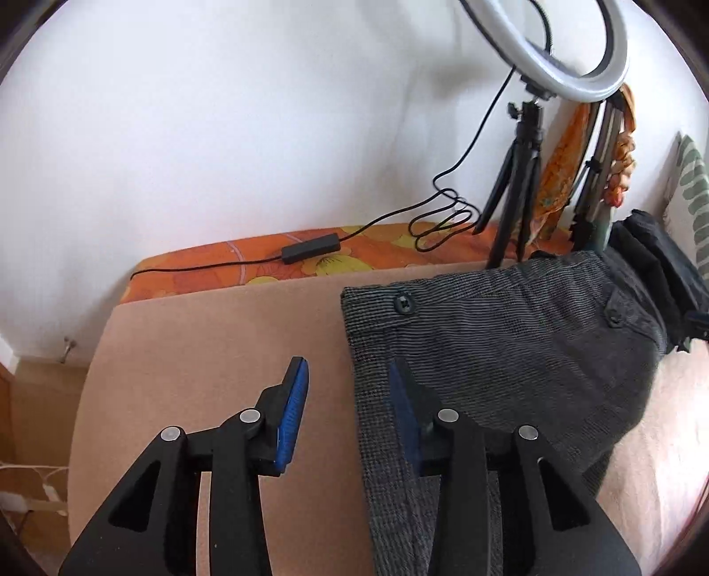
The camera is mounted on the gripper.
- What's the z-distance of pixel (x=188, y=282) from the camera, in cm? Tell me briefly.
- Approximately 29.0 cm.
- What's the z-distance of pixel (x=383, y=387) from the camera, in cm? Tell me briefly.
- Approximately 17.6 cm.
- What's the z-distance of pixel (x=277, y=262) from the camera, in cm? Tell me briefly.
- Approximately 31.1 cm.
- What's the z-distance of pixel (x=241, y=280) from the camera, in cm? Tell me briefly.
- Approximately 29.1 cm.
